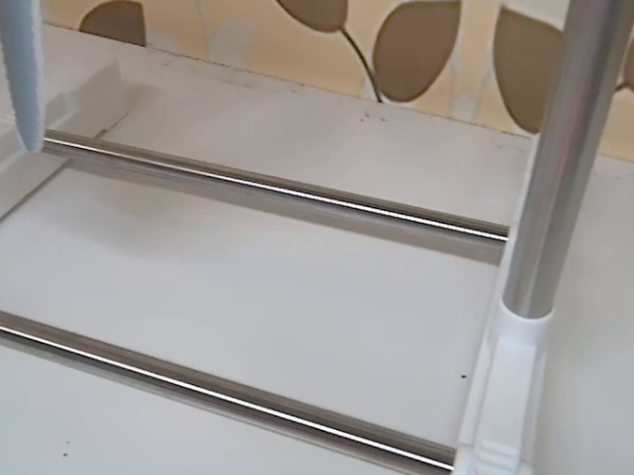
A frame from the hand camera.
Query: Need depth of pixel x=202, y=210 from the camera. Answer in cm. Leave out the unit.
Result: 46.1
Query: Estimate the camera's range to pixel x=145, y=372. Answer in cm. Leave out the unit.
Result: 33.7
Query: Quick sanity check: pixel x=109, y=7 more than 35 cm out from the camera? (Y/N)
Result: Y
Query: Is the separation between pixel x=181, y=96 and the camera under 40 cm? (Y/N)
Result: N
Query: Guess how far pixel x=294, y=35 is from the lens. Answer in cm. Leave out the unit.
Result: 60.8
